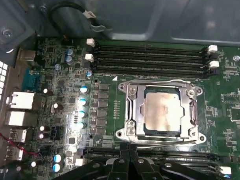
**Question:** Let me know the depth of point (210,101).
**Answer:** It's 188 millimeters away.

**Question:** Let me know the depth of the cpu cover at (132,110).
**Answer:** That's 179 millimeters.

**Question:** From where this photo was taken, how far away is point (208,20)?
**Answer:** That's 164 millimeters.

